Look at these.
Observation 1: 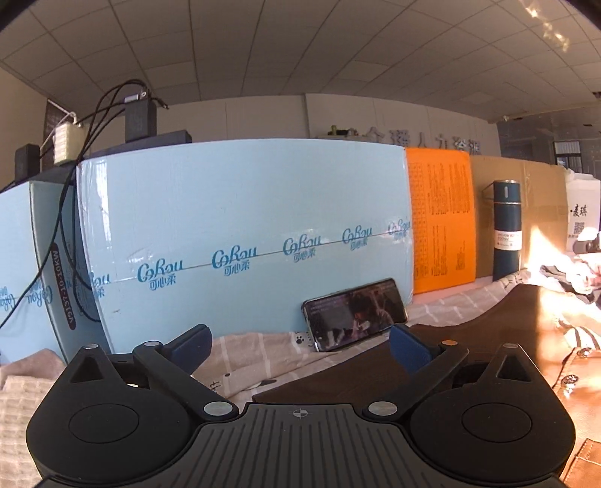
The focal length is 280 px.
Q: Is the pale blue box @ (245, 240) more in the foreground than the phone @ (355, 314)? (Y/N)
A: Y
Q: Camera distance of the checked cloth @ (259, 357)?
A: 303 millimeters
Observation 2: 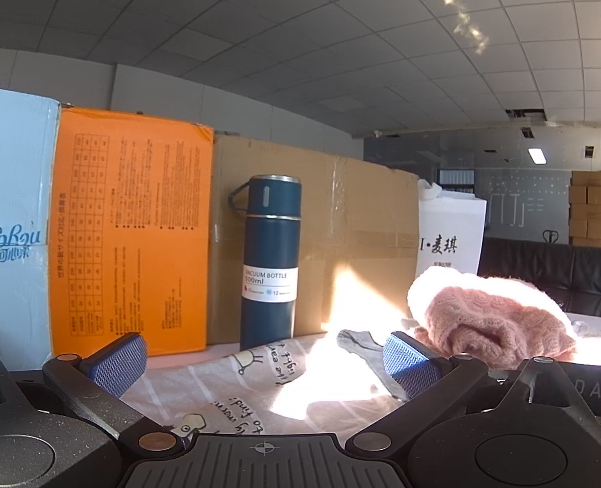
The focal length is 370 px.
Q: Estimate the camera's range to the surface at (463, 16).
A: 2278 millimeters
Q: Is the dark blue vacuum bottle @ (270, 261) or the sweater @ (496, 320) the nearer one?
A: the sweater
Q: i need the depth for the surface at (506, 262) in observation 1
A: 461 millimeters
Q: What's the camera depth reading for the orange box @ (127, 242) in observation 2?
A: 380 millimeters
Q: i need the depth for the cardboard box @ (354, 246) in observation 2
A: 591 millimeters
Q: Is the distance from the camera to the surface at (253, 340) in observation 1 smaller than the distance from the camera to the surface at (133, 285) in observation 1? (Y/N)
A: N
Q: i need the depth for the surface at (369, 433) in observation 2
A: 66 millimeters
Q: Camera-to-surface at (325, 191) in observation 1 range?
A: 350 millimeters
